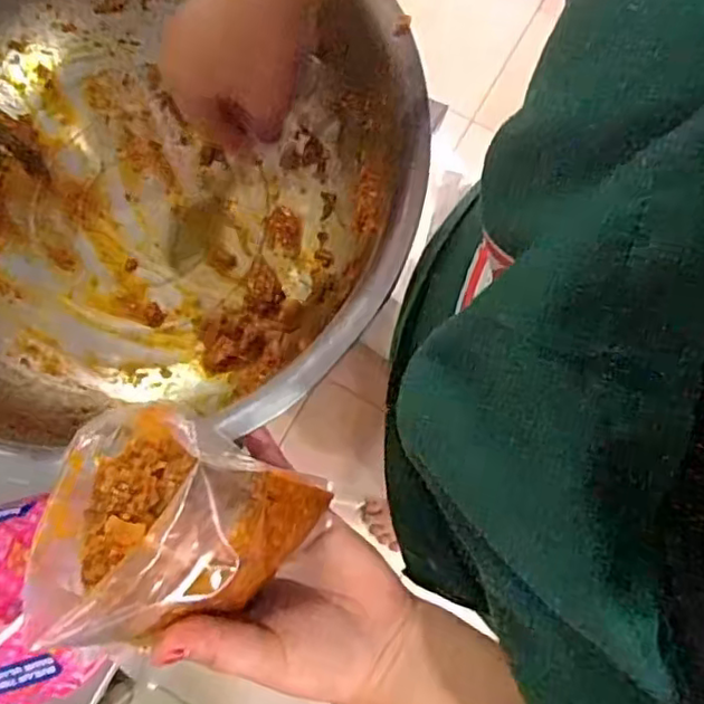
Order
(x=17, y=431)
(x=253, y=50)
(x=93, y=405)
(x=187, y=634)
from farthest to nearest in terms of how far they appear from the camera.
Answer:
(x=93, y=405) > (x=17, y=431) > (x=253, y=50) > (x=187, y=634)

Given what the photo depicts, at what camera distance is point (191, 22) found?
32.0 cm

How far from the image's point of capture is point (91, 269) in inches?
19.51

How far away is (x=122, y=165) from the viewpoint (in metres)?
0.51

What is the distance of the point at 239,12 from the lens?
12.61 inches

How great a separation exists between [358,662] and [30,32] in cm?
48.6

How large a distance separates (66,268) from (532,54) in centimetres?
111.2

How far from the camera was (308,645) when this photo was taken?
0.32 m

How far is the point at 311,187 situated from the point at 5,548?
31.2 centimetres

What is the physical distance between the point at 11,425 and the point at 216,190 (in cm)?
22.0

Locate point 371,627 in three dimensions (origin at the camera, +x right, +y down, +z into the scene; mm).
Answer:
(8, 128, 330)

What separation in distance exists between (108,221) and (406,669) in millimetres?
364

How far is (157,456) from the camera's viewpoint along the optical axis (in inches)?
11.17

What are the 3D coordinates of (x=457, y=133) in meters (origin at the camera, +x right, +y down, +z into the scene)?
(0.216, -0.453, 1.402)

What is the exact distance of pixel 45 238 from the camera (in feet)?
1.63

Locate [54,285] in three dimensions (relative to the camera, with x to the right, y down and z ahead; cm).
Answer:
(-22.0, -5.0, 49.0)

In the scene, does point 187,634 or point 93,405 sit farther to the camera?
point 93,405

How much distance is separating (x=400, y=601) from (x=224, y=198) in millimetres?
313

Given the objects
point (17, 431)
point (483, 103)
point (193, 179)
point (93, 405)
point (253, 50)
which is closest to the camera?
point (253, 50)

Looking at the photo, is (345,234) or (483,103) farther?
(483,103)

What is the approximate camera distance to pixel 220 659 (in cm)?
29.1

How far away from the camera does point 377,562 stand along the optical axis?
351 mm

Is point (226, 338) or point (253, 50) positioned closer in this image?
point (253, 50)
